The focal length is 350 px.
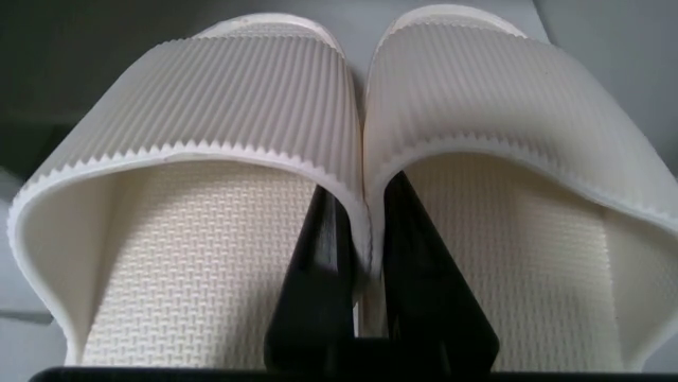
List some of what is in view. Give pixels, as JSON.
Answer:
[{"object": "white slippers", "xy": [212, 212]}]

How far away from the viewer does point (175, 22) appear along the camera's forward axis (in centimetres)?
24.7
